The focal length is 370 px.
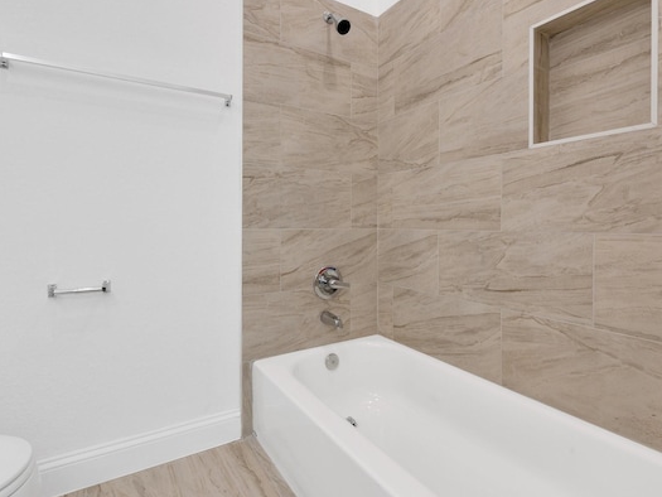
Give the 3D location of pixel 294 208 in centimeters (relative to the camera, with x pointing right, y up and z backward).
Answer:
(-18, 20, -181)

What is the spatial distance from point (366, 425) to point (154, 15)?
201 cm

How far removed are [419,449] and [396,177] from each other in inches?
50.1

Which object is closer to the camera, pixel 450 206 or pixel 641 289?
pixel 641 289

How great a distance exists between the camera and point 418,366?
1787 millimetres

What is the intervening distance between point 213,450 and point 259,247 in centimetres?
93

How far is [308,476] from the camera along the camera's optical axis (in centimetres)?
128

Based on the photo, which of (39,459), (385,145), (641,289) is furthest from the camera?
(385,145)

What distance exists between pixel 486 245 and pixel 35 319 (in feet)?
5.70

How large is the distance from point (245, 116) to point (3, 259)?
1.07m

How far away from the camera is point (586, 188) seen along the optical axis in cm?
121

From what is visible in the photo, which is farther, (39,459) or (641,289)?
(39,459)

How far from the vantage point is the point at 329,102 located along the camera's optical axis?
1894 millimetres

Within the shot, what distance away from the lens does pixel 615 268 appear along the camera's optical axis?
1.16 metres

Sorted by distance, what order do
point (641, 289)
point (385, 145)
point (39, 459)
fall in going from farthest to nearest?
point (385, 145) → point (39, 459) → point (641, 289)

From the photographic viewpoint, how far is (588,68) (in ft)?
4.23

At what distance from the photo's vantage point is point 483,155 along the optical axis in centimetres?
151

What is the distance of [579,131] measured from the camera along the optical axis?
1.30 meters

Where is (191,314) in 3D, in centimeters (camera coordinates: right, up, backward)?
(-62, -29, -160)

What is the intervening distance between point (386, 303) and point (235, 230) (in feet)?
3.05

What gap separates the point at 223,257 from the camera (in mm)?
1666

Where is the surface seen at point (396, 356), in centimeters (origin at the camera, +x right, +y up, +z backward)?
(33, -55, -190)

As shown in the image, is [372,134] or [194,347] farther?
[372,134]
